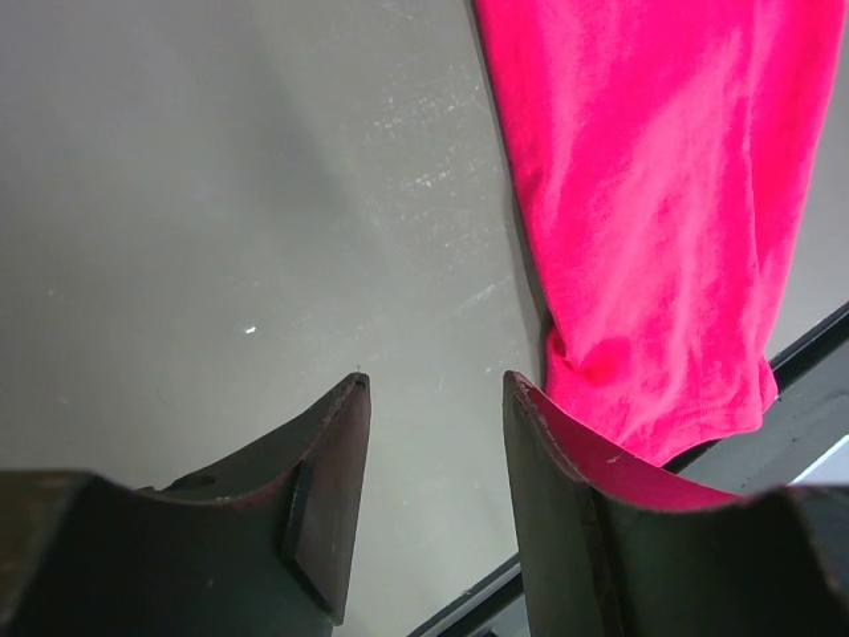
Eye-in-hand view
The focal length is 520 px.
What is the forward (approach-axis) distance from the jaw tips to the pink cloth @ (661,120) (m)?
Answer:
About 0.142m.
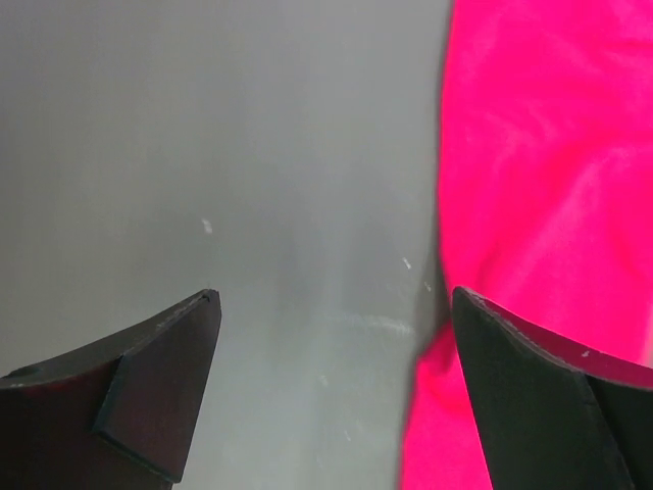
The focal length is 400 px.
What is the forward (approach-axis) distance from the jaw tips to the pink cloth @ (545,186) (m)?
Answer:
About 0.123m.
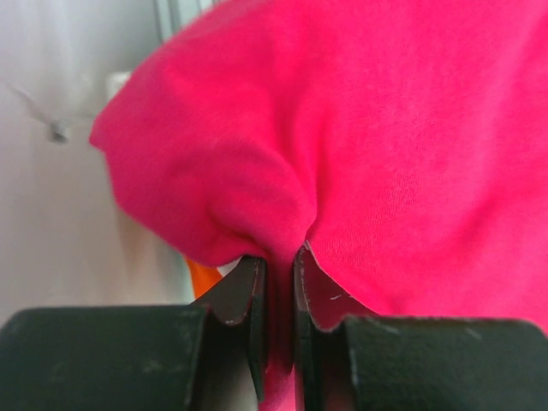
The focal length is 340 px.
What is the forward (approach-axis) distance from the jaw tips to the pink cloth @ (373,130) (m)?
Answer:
About 0.028m.
